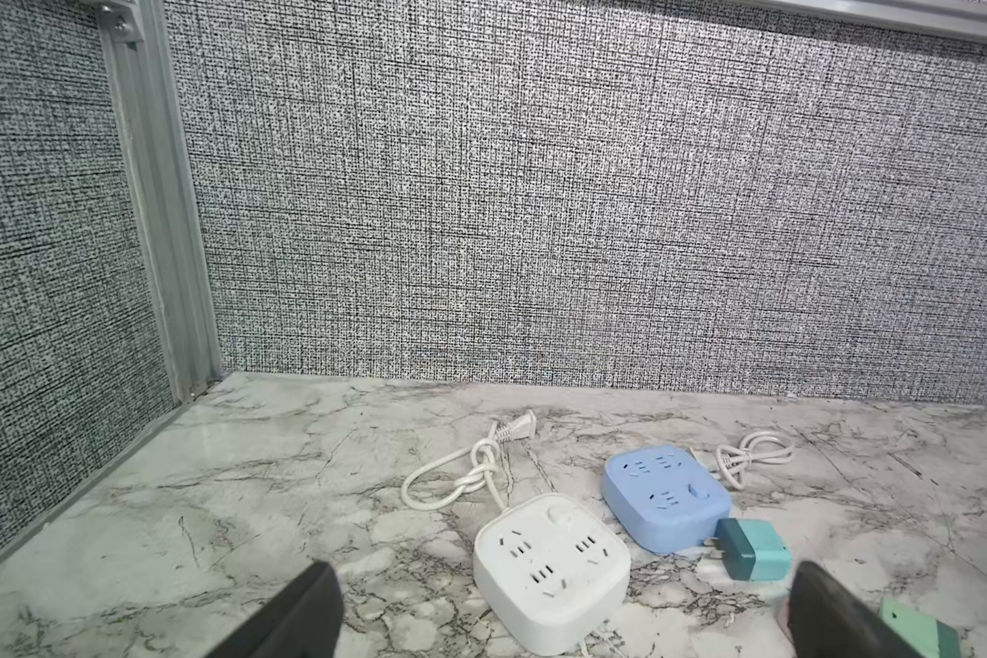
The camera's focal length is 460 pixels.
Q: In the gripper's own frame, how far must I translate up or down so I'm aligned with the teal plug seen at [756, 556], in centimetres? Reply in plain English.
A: For the arm to point straight at the teal plug seen at [756, 556], its up/down shift in the gripper's frame is 22.3 centimetres down.
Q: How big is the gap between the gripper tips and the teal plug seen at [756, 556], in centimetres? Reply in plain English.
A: That's about 32.8 centimetres.
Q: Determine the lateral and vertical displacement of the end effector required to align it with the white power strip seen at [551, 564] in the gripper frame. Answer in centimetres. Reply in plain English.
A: Go 0.4 centimetres to the left and 19.9 centimetres down.
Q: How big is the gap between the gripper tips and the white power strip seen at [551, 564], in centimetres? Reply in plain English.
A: That's about 25.4 centimetres.
